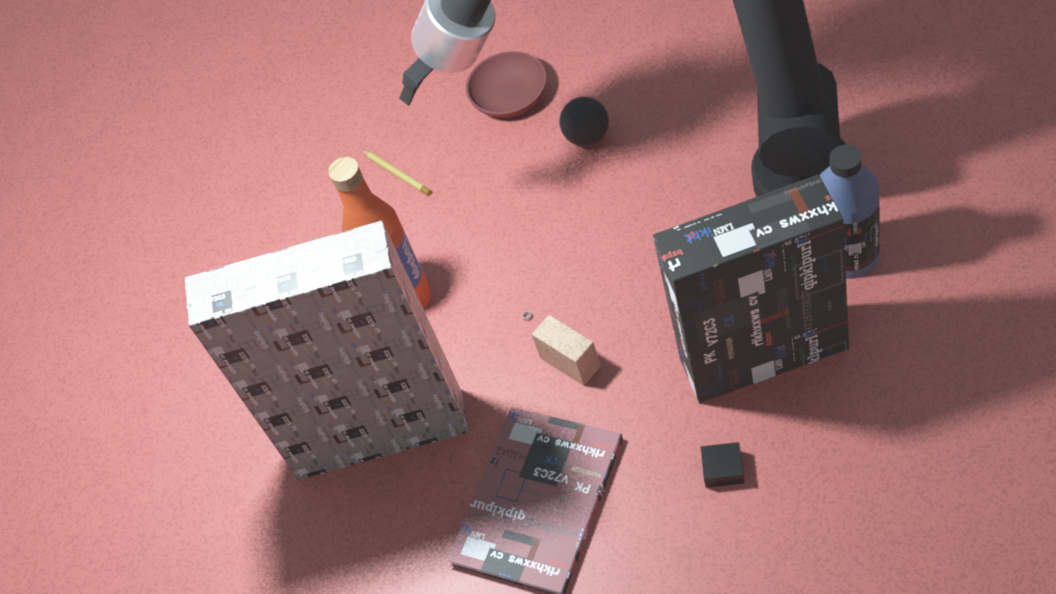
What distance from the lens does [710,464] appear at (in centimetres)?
147.4

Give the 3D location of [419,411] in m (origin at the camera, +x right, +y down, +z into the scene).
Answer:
(-0.108, 0.115, 1.519)

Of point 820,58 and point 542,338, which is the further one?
point 820,58

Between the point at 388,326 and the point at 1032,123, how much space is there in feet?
2.469

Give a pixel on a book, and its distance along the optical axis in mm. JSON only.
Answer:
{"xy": [536, 501], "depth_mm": 1497}

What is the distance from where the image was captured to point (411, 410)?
1.514m

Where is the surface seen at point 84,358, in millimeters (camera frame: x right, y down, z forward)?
(-504, 70, 1723)

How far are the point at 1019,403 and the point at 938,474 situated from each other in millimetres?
110

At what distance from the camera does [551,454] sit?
4.998ft

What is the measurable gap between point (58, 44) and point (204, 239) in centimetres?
43.5

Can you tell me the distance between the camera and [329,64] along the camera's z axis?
6.249ft

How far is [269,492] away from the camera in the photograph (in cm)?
157.8

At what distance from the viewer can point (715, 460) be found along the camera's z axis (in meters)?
1.476

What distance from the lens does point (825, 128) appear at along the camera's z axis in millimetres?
1520

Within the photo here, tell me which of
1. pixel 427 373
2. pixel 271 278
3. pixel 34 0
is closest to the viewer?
pixel 271 278

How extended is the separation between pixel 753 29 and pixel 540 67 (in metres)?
0.417

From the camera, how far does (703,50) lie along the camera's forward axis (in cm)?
179.5

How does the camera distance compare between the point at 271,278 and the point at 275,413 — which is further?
the point at 275,413
